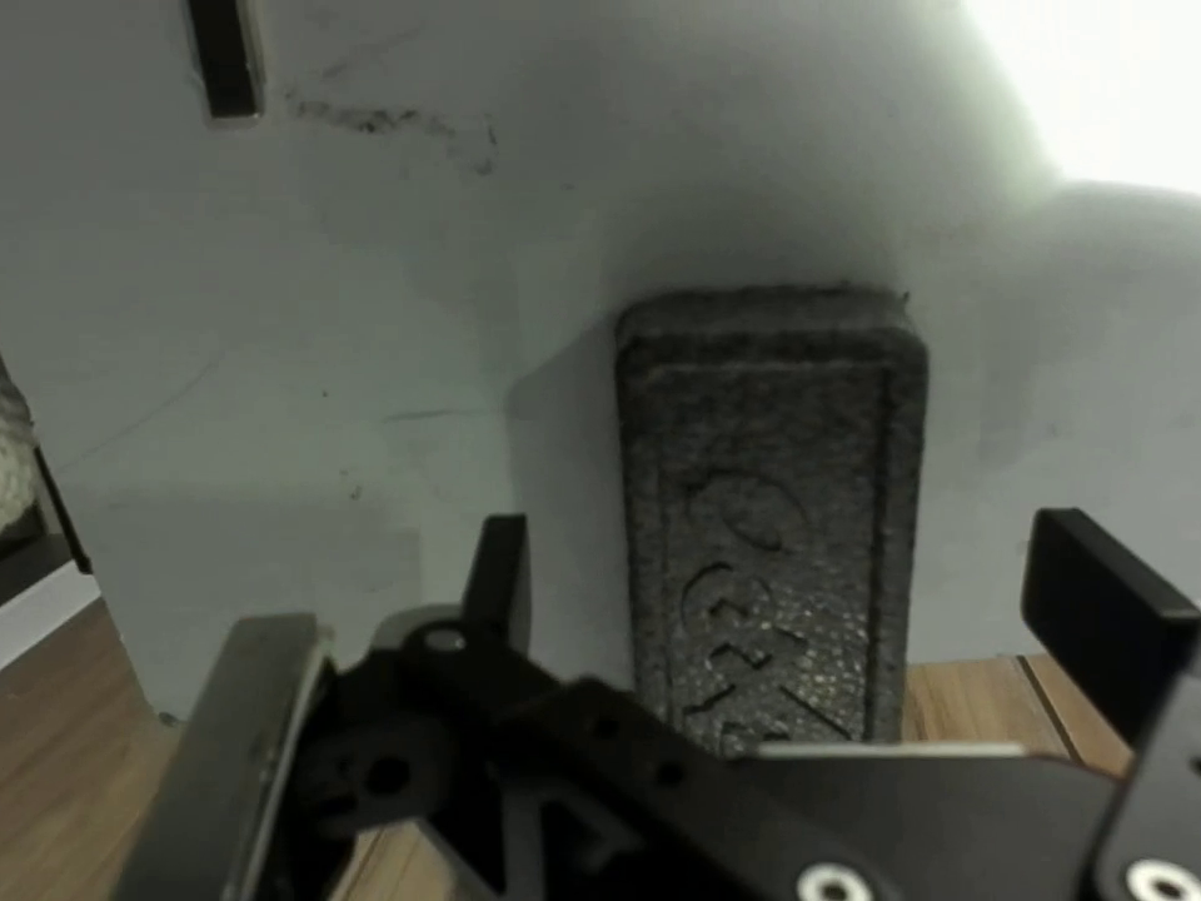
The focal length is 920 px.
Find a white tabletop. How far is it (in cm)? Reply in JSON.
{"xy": [419, 288], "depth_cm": 18.1}
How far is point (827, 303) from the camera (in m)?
0.162
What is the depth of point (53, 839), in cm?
63.5
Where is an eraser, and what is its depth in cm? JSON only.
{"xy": [770, 426], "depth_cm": 15.8}
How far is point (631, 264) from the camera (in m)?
0.174
